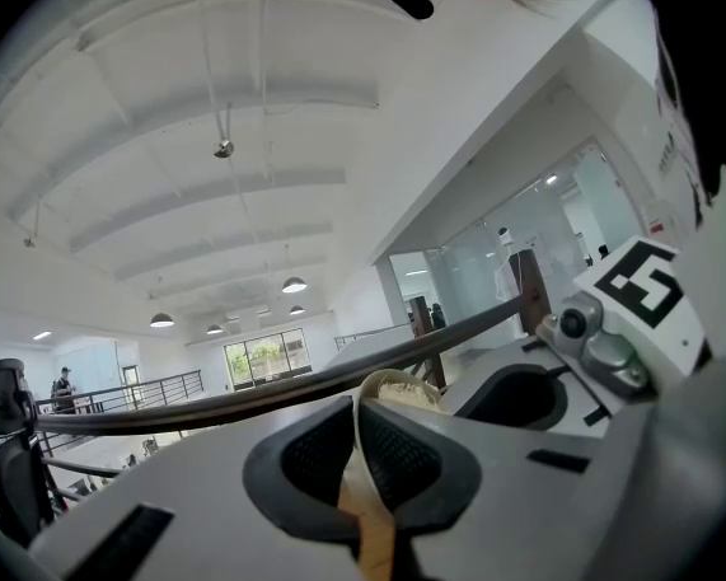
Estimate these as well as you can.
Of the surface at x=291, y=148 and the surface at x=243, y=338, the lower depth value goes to the surface at x=291, y=148.
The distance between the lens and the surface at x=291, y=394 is 0.47 meters.
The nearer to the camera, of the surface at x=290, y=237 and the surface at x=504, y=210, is the surface at x=504, y=210.
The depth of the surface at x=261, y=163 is 2.45 meters.
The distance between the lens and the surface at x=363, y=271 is 4.21 meters.
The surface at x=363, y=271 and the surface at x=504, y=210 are 2.95 meters apart.
